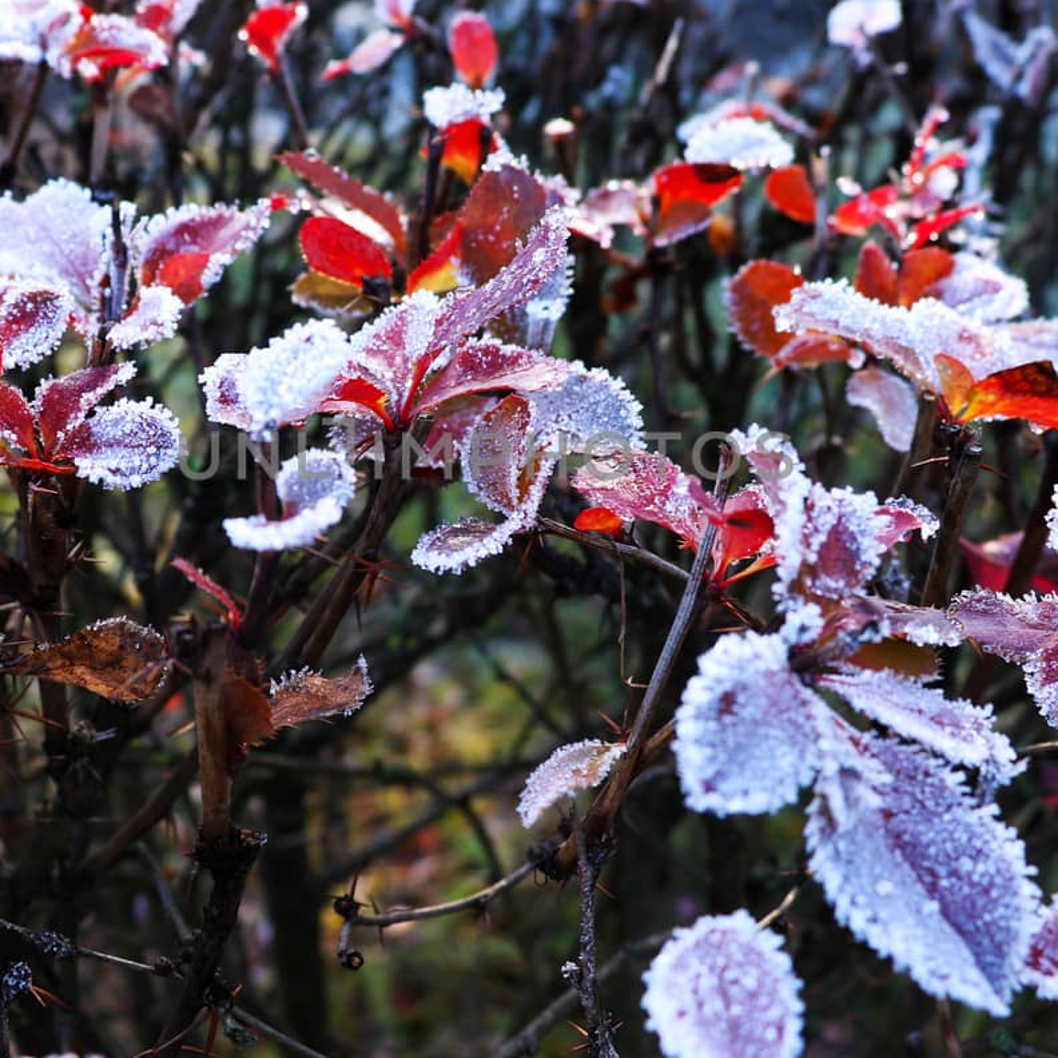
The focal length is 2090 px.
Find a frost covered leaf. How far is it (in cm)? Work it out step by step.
Pixel: (925, 874)
Endpoints: (830, 772), (1014, 991)
Apparent span = √((1014 - 830)² + (991 - 772)²) = 286 px
Real span ≈ 2.9 cm
Distance = focal length × real span / apparent span = 2090 × 2.9 / 286 = 21.2 cm
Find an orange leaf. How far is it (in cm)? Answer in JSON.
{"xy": [1007, 396], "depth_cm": 25.0}
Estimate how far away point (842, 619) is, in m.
0.224
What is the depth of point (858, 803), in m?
0.215
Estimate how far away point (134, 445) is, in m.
0.251
